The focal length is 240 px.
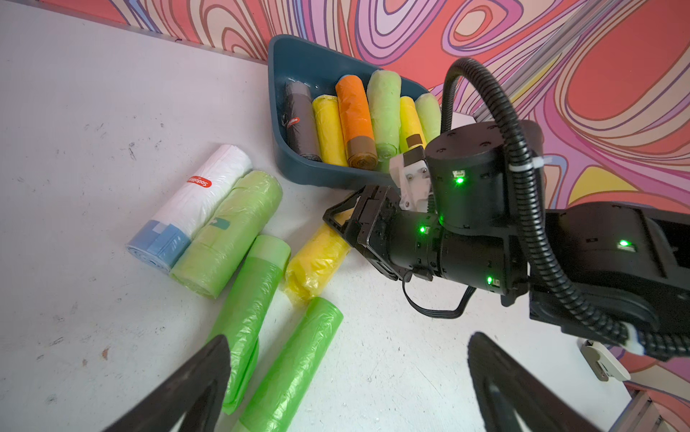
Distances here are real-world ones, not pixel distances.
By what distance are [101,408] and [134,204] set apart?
171mm

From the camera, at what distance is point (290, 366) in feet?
0.74

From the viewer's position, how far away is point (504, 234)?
0.557ft

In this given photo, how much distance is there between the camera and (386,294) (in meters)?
0.34

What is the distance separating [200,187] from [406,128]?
31.6cm

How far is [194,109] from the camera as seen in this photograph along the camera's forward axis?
1.126 ft

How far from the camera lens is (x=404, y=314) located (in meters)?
0.34

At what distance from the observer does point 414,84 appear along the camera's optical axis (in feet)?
1.68

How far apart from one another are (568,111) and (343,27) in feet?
1.90

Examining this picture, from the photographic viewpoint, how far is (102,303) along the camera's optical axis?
21.6cm

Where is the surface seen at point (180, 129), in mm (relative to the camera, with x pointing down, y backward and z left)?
(-103, -321, 221)

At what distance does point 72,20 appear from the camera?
323 mm

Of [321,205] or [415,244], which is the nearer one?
[415,244]

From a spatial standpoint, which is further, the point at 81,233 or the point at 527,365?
the point at 527,365

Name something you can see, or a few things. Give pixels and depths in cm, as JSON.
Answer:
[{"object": "box", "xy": [298, 169], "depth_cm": 30.9}, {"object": "bright green rolls", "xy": [294, 359], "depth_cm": 22.8}, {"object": "pale green roll", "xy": [228, 228], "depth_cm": 24.2}, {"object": "white roll", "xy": [201, 201], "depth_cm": 25.1}, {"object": "yellow roll", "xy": [317, 261], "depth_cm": 26.6}]

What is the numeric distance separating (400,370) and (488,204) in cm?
23.8

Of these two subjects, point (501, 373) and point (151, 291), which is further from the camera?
point (151, 291)

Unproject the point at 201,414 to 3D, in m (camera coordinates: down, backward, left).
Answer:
(0.064, -0.081, 0.049)
